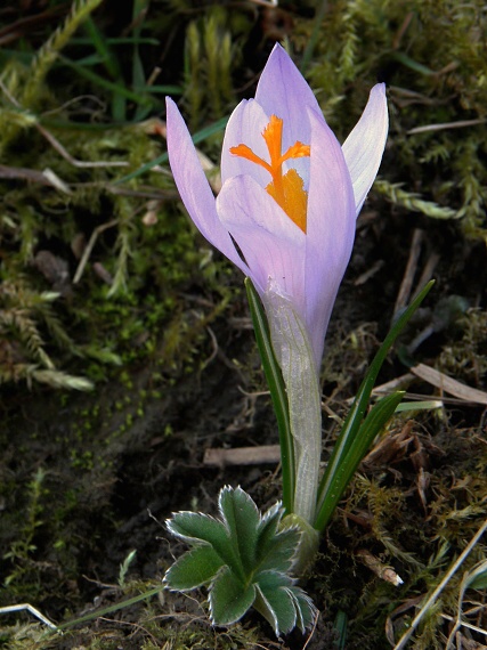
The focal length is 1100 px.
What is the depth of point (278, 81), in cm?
19.2
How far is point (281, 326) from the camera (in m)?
0.183
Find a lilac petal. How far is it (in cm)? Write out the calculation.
Location: (326, 228)
Endpoints: (317, 365), (319, 114)
Size in pixels = sqrt((319 - 317)^2 + (365 - 114)^2) = 251 px
Real size ≈ 3.9 cm
Depth = focal length * real size / size in pixels = 1100 * 3.9 / 251 = 17.1 cm
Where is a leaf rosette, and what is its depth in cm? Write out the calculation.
Location: (241, 562)
Endpoints: (178, 512), (310, 624)
Size in pixels = sqrt((310 - 178)^2 + (624 - 512)^2) = 173 px
Real size ≈ 2.9 cm
Depth = focal length * real size / size in pixels = 1100 * 2.9 / 173 = 18.4 cm
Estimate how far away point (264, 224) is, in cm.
16.9
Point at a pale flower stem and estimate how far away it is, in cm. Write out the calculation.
Location: (298, 397)
Endpoints: (270, 287), (311, 522)
Size in pixels = sqrt((311 - 270)^2 + (522 - 287)^2) = 239 px
Real size ≈ 4.1 cm
Depth = focal length * real size / size in pixels = 1100 * 4.1 / 239 = 18.9 cm
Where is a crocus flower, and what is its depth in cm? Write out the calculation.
Location: (286, 226)
Endpoints: (273, 51), (310, 520)
Size in pixels = sqrt((310 - 273)^2 + (520 - 51)^2) = 470 px
Real size ≈ 7.6 cm
Depth = focal length * real size / size in pixels = 1100 * 7.6 / 470 = 17.8 cm
